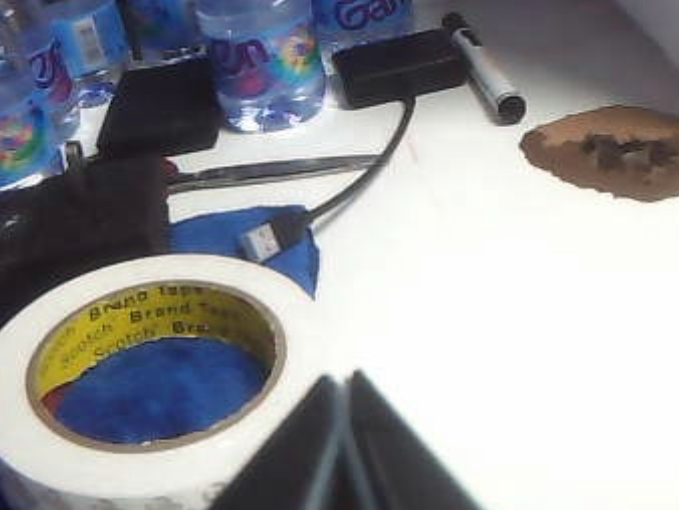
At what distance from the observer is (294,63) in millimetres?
519

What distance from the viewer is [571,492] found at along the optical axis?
0.292 meters

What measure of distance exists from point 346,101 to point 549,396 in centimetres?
27.0

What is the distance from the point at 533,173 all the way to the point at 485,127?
58mm

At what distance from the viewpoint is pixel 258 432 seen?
0.905 feet

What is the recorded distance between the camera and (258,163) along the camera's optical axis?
50.5 cm

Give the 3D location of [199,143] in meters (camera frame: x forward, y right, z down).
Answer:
(0.534, -0.083, -0.066)

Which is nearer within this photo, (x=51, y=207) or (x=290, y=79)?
(x=51, y=207)

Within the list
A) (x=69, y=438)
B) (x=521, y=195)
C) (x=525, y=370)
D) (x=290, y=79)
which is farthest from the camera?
(x=290, y=79)

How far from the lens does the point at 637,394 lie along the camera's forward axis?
0.318 metres

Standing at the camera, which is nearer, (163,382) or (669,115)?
(163,382)

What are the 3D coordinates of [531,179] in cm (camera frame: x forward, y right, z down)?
(43.6, 9.2, -3.6)

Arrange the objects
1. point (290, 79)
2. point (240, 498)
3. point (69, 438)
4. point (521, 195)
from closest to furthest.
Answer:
point (240, 498), point (69, 438), point (521, 195), point (290, 79)

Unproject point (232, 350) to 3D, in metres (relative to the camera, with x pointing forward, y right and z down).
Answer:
(0.331, -0.039, 0.034)

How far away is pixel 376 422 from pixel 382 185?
0.375m

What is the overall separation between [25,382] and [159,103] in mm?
289

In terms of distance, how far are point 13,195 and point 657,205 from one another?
28.6 cm

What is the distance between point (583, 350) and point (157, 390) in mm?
154

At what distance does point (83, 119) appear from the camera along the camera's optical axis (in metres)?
0.586

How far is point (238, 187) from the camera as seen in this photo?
0.489 metres

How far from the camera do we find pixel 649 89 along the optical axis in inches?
19.22

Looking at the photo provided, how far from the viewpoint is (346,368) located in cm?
35.4
